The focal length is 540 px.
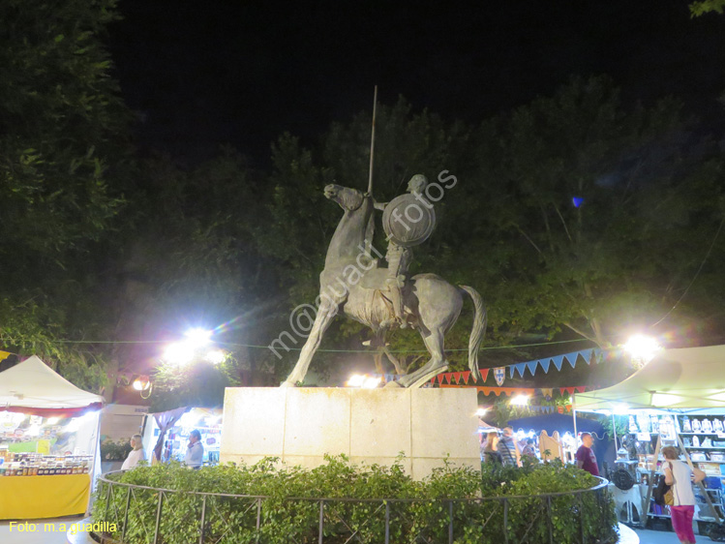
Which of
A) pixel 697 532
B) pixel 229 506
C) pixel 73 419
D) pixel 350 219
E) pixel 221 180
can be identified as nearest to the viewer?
pixel 229 506

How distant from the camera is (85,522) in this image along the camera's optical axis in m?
7.25

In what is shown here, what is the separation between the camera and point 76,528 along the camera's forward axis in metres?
7.00

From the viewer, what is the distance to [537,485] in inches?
248

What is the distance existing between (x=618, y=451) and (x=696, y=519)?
3.70 m

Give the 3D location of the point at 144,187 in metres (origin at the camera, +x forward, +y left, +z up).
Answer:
(22.15, 9.01, 3.50)

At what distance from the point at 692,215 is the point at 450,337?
9.32 meters

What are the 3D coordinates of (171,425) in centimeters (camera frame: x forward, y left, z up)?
(1749, 623, -501)

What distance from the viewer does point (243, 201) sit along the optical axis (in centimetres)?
2452

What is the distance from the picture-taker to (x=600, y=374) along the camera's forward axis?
21351 millimetres

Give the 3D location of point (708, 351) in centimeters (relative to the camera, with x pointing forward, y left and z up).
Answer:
(1119, -723, -167)

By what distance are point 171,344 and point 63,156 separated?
842cm

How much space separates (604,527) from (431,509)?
2640 millimetres

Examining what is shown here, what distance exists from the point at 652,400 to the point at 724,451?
217cm

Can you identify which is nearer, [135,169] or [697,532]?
[697,532]

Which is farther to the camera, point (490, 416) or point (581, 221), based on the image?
point (490, 416)

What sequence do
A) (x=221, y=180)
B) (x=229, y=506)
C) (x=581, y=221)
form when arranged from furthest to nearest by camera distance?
1. (x=221, y=180)
2. (x=581, y=221)
3. (x=229, y=506)

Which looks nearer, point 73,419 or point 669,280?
point 73,419

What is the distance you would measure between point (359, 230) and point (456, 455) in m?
3.38

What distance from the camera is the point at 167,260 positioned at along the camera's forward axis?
74.4 ft

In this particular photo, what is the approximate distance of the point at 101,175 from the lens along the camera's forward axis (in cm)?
1483

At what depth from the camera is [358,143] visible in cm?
2145

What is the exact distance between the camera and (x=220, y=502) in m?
5.68
